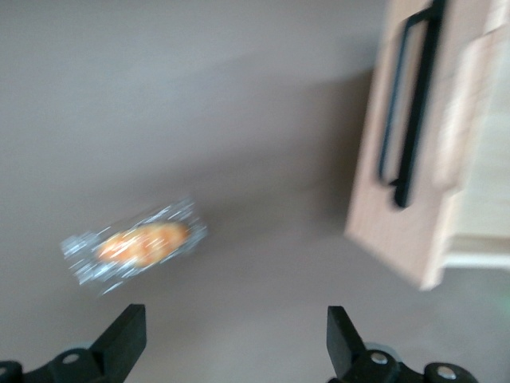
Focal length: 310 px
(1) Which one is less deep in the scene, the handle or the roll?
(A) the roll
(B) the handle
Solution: B
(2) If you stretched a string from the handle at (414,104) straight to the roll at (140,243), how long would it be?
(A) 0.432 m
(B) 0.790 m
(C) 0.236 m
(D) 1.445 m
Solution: A
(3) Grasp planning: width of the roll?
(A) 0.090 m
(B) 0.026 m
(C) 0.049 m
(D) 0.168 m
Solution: A
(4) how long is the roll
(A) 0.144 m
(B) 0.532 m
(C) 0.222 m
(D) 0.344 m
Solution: C
